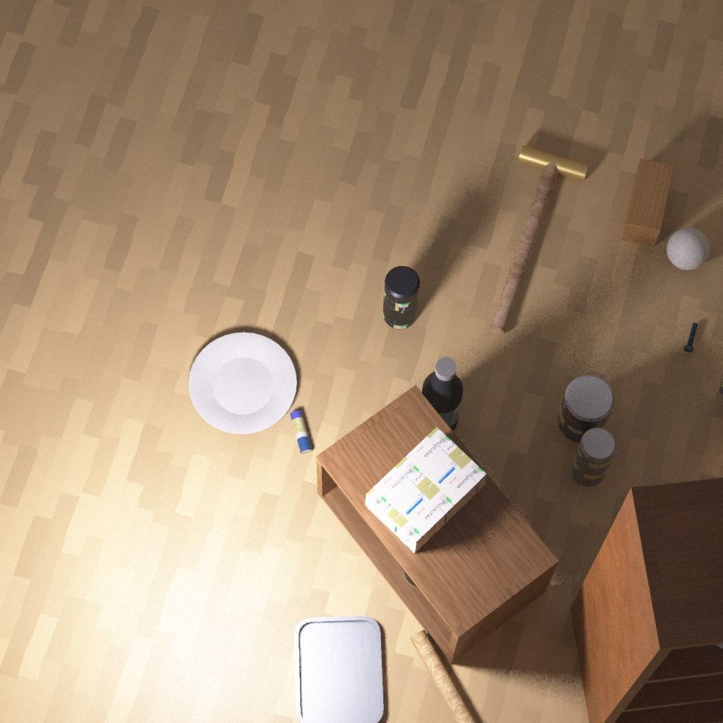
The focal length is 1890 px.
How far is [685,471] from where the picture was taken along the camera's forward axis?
9.446ft

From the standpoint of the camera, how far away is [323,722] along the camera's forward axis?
107.71 inches

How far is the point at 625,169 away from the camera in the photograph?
120.38 inches

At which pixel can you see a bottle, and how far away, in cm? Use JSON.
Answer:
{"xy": [445, 391], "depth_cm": 273.4}

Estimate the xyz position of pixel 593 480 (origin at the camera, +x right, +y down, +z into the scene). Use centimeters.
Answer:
(34.8, 17.8, 283.2)

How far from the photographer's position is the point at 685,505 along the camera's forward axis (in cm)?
221.6

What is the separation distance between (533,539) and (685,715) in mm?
355

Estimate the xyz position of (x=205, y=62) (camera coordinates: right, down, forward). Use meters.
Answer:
(-0.257, -0.492, 3.117)

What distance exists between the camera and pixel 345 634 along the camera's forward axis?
9.126 ft

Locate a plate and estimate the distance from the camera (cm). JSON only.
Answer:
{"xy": [242, 383], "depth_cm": 291.6}

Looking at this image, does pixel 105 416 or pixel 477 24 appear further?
pixel 477 24

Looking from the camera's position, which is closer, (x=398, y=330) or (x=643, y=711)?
(x=643, y=711)

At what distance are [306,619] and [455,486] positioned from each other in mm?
337

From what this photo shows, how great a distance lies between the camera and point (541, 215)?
9.851 ft

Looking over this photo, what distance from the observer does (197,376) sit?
290.9 cm

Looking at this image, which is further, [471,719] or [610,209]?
[610,209]

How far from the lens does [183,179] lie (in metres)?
3.042

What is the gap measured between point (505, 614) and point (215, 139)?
0.917m

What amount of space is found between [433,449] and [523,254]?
47.4cm
